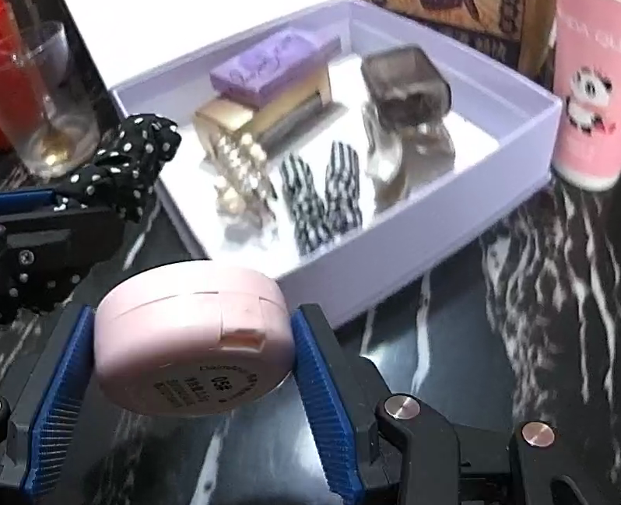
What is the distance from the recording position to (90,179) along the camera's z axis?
0.473 ft

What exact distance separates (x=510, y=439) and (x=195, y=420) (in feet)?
0.551

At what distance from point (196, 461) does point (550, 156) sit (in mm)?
262

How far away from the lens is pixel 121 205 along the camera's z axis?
152 mm

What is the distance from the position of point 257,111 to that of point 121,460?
0.734ft

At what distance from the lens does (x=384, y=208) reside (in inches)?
11.10

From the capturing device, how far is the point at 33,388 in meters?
0.076

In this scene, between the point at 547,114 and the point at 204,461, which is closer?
the point at 204,461

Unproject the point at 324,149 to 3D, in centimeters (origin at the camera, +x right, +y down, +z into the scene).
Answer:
(1.0, -7.0, 32.8)

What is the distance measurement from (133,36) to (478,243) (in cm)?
29.4

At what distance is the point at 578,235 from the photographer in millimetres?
260

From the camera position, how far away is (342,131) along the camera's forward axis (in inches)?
13.35

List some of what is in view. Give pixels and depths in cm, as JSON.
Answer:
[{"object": "round pink compact", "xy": [196, 341], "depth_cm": 9.4}, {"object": "scrunchie", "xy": [125, 152], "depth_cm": 15.6}]

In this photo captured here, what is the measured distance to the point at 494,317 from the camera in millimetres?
235

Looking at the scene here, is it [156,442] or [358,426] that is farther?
[156,442]

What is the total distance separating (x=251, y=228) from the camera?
0.945ft

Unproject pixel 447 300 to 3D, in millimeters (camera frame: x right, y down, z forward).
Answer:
(73, 26, 246)
